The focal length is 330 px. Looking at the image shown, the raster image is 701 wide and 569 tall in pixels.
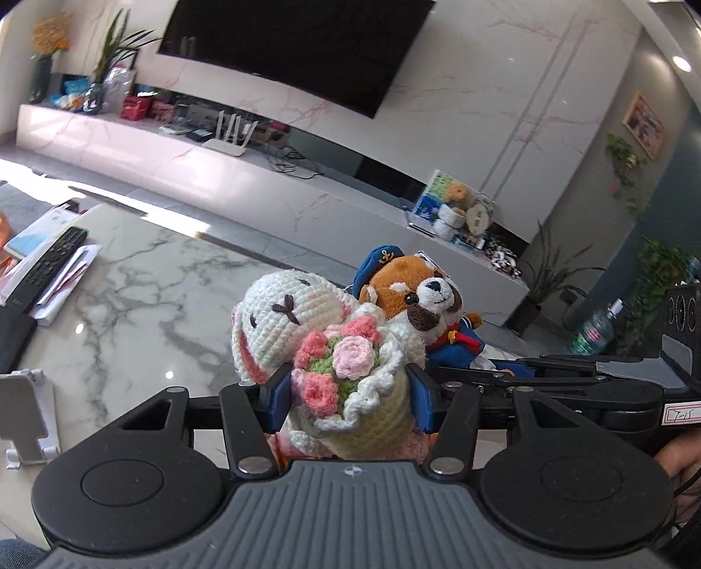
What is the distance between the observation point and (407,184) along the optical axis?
1.71 meters

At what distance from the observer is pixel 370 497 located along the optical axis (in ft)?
0.17

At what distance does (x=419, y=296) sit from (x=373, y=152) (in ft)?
5.07

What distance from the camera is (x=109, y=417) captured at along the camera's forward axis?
0.26m

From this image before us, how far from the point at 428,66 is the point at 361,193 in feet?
2.48

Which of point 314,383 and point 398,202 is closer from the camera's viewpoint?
point 314,383

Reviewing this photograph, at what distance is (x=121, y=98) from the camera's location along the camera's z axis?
4.048 feet

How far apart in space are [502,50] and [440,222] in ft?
3.35

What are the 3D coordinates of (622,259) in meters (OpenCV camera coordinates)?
(2.007, -0.251, 1.809)

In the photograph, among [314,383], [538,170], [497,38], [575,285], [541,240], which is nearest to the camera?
[314,383]

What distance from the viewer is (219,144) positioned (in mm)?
1354

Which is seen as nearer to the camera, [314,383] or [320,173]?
[314,383]

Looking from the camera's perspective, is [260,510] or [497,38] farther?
[497,38]

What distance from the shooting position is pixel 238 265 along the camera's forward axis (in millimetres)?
581

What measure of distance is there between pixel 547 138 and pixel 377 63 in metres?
1.01

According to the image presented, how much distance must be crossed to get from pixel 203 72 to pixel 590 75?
2144 mm

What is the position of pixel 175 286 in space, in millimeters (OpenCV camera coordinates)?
(-278, -10, 464)

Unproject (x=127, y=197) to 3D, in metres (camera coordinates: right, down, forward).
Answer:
(-1.091, -0.463, 1.265)

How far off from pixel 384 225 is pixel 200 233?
836 mm

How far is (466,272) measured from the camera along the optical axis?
1.63 m

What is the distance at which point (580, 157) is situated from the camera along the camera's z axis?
1.47 m

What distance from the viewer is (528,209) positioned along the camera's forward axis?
5.506ft

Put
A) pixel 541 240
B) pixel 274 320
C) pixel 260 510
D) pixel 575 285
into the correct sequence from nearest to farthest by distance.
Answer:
1. pixel 260 510
2. pixel 274 320
3. pixel 541 240
4. pixel 575 285
